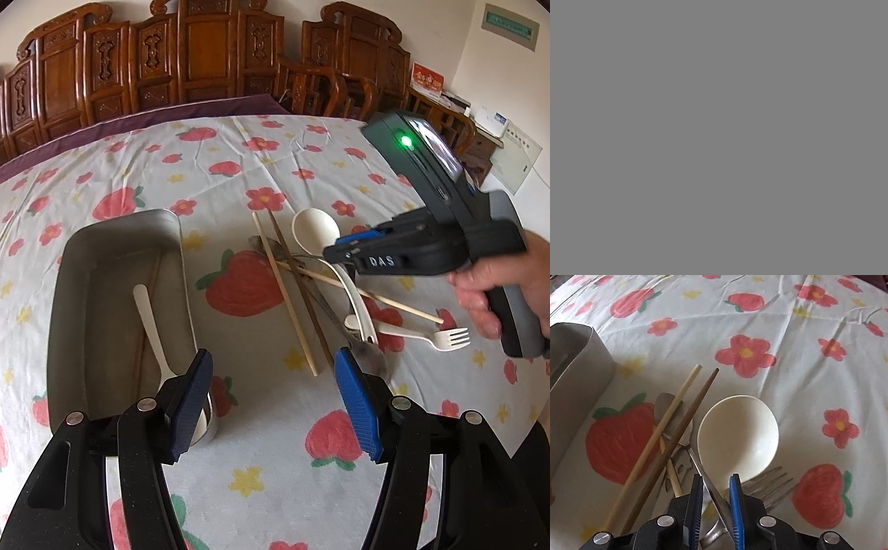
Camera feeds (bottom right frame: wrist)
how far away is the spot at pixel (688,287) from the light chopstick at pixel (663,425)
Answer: Approximately 22.8 cm
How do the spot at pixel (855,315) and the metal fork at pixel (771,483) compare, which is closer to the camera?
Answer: The metal fork at pixel (771,483)
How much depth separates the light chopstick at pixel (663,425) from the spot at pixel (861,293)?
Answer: Approximately 10.7 cm
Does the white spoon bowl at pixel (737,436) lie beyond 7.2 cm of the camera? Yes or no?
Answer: Yes
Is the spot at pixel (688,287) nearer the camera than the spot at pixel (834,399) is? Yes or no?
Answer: No
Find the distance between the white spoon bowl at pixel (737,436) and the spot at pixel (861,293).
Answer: Approximately 37.0 cm
